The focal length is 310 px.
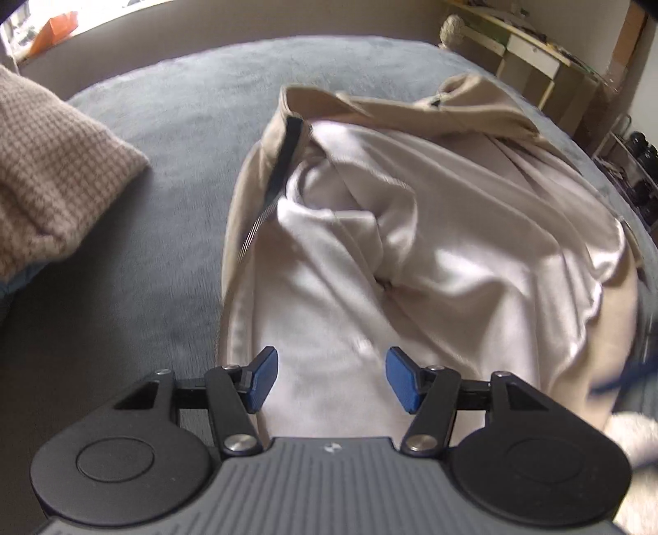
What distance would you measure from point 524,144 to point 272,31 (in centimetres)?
129.5

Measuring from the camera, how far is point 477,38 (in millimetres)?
1033

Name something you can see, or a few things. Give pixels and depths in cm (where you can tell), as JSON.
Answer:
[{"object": "knitted beige cushion", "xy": [54, 173]}, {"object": "grey bed cover", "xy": [165, 124], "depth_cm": 37.3}, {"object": "beige jacket", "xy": [411, 231]}, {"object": "metal zipper", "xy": [255, 224]}]

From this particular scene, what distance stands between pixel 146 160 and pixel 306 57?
438mm

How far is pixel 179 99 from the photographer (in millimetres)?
415

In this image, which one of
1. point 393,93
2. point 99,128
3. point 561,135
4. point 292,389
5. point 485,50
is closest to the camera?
point 292,389

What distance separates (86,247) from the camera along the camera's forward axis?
0.256 metres

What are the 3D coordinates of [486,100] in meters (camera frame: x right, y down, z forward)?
(0.225, -0.265, 0.349)

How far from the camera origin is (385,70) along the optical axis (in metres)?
0.537

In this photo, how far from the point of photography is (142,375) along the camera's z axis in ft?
0.680

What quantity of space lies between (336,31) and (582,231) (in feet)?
4.772

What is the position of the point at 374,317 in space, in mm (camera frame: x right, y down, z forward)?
(32, 26, 225)

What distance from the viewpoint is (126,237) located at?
26.7cm

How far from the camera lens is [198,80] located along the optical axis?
18.00 inches

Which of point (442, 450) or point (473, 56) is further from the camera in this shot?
point (473, 56)

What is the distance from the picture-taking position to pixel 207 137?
357mm

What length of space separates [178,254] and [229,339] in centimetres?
10.7

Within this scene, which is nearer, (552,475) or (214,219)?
(552,475)
